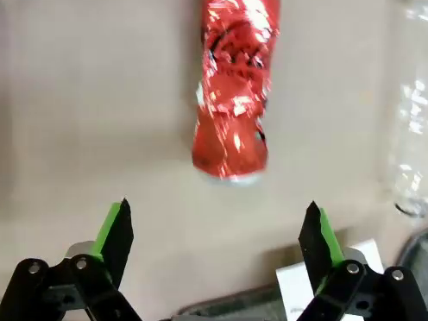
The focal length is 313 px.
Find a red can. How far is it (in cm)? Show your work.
Pixel: (235, 79)
Opposite edges: (202, 77), (269, 82)
Span in pixels = √((269 − 202)² + (82 − 77)²) = 67 px
True span ≈ 4.2 cm
Distance = focal length × true span ÷ span in pixels = 313 × 4.2 ÷ 67 = 19.6 cm
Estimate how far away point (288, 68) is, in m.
0.24
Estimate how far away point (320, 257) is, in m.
0.11
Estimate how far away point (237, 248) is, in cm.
27.7
